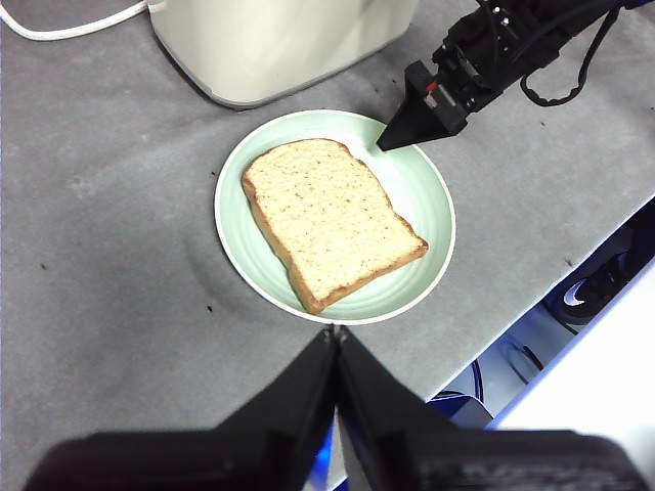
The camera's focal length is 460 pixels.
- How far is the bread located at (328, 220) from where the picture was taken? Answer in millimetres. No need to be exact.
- 376 millimeters
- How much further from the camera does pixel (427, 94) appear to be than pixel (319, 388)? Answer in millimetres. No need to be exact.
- 262 millimeters
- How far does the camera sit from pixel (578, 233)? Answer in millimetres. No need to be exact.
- 441 millimeters
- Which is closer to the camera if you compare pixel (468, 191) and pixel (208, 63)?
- pixel (208, 63)
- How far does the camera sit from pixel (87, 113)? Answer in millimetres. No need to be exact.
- 406 millimeters
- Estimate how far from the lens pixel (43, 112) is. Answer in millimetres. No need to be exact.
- 399 millimeters
